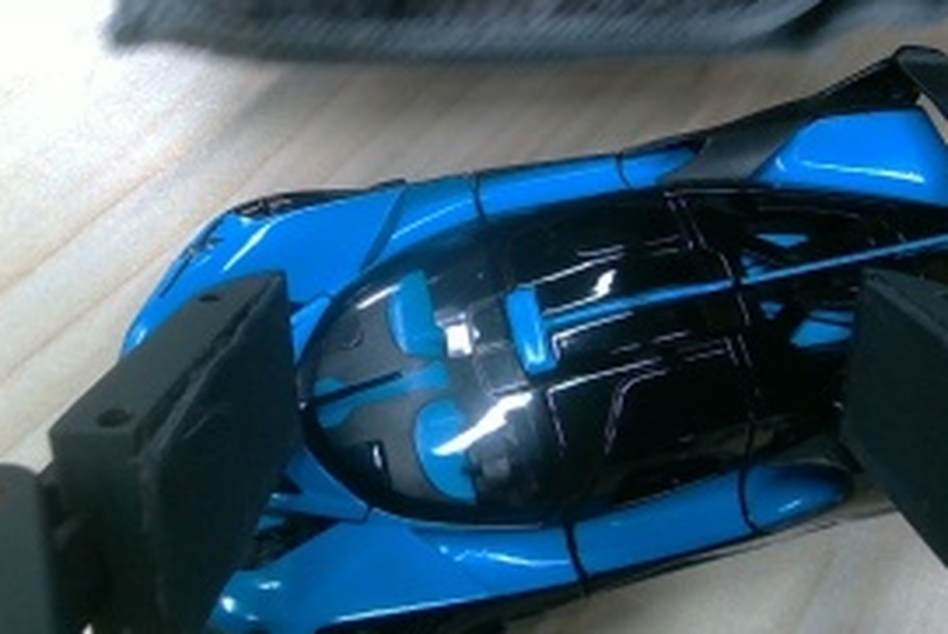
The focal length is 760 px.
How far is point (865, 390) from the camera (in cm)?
8.6
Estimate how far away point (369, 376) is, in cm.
10.5
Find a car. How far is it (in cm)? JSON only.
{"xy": [571, 320], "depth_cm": 9.9}
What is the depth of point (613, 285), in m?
0.102
